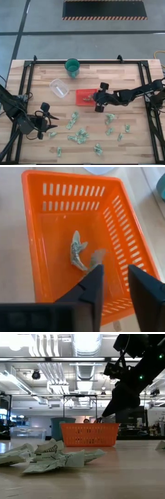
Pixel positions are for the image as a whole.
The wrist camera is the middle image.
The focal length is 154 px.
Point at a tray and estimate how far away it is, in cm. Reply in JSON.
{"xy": [110, 219], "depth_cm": 21.0}
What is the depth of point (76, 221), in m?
0.208
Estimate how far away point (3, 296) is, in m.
0.145
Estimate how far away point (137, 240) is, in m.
0.170
